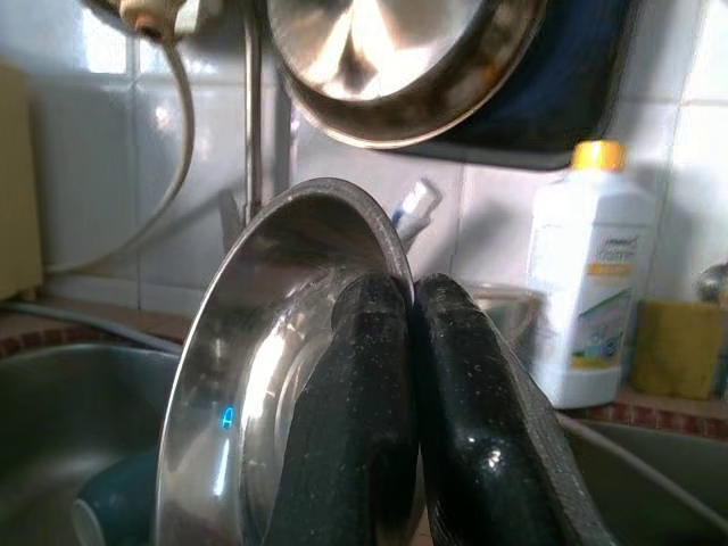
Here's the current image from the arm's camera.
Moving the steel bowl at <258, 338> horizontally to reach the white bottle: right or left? right
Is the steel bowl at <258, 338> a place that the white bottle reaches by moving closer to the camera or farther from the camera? closer
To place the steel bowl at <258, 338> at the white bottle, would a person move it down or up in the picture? up
